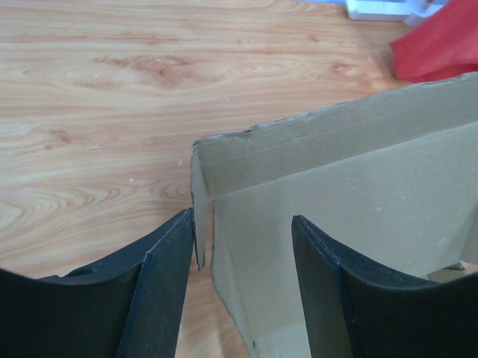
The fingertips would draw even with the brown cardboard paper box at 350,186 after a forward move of six centimetres.
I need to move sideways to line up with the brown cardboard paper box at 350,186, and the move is eight centimetres right.
